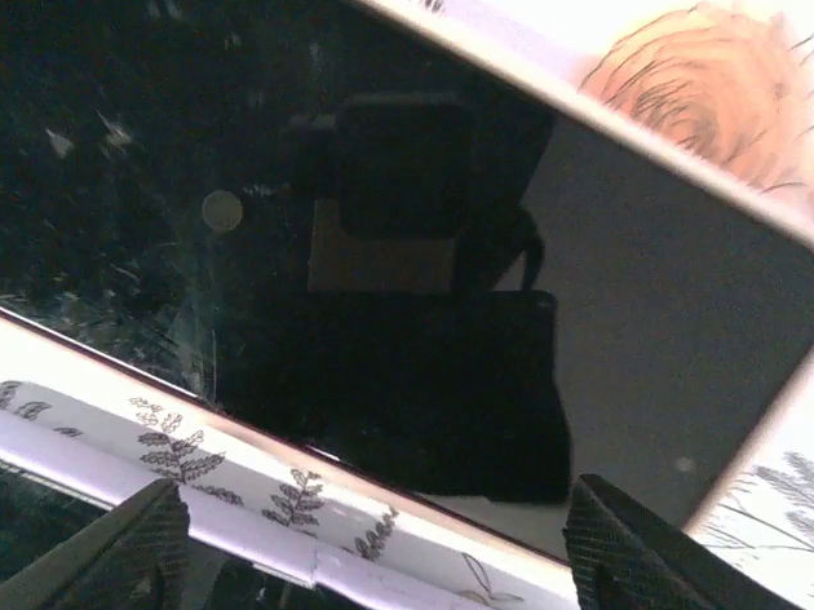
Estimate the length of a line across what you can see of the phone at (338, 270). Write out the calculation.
Real size ≈ 7.7 cm
Edges: (267, 431), (439, 47)
Size in pixels = √((439 - 267)² + (431 - 47)²) = 421 px
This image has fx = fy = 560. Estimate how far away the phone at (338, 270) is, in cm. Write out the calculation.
Distance = focal length × real size / size in pixels = 560 × 7.7 / 421 = 10.2 cm
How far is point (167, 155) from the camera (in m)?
0.095
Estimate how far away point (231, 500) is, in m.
0.115
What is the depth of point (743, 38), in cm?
9.3
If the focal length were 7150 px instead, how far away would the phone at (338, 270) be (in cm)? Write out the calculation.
Distance = focal length × real size / size in pixels = 7150 × 7.7 / 421 = 130.8 cm
